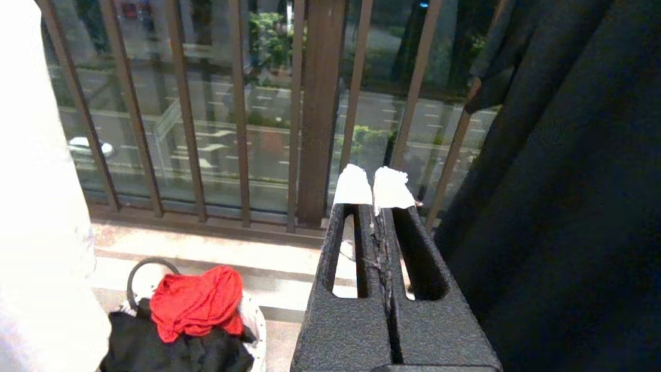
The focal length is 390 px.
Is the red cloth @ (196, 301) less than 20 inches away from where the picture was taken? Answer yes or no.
No
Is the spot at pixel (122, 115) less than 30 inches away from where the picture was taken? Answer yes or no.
No
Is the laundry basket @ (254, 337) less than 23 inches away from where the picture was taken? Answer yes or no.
No
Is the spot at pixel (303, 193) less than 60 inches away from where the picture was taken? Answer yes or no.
Yes
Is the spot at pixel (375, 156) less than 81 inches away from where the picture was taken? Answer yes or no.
Yes
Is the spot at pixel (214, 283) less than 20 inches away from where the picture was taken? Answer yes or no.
No
